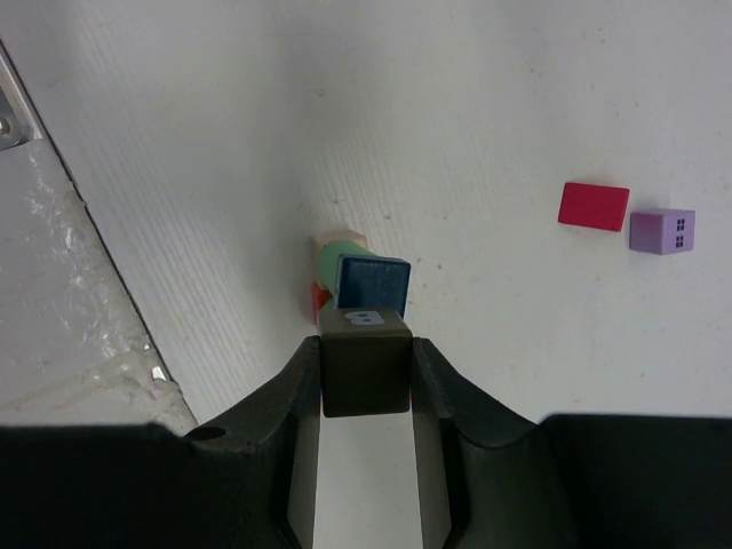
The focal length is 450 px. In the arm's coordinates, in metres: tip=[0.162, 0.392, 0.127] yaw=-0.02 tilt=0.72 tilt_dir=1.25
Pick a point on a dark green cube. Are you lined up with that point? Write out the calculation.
Dark green cube: at (364, 342)
Going straight down, the gripper lands at: (370, 335)
Offset right in the picture ≈ -0.004 m
Offset up in the picture ≈ 0.001 m
Picture right, in the arm's axes = (cos(yaw), sin(yaw)) = (cos(-0.02), sin(-0.02)) = (1.000, -0.020)
Picture up, in the arm's axes = (-sin(yaw), cos(yaw)) = (0.020, 1.000)
Move = offset right · picture right + offset up · picture up = -0.004 · (1.000, -0.020) + 0.001 · (0.020, 1.000) = (-0.004, 0.001) m
Goal = tip + move = (0.162, 0.392) + (-0.004, 0.001) = (0.158, 0.393) m
Distance to move = √((-0.004)² + 0.001²) = 0.004 m
Lined up (within 0.02 m)? 0.004 < 0.02, so yes
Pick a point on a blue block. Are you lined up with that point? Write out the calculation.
Blue block: at (372, 280)
Going straight down, the gripper lands at: (370, 335)
Offset right in the picture ≈ 0.011 m
Offset up in the picture ≈ 0.011 m
Picture right, in the arm's axes = (cos(yaw), sin(yaw)) = (cos(-0.02), sin(-0.02)) = (1.000, -0.020)
Picture up, in the arm's axes = (-sin(yaw), cos(yaw)) = (0.020, 1.000)
Move = offset right · picture right + offset up · picture up = 0.011 · (1.000, -0.020) + 0.011 · (0.020, 1.000) = (0.011, 0.011) m
Goal = tip + move = (0.162, 0.392) + (0.011, 0.011) = (0.173, 0.403) m
Distance to move = √(0.011² + 0.011²) = 0.016 m
Lined up (within 0.02 m)? 0.016 < 0.02, so yes
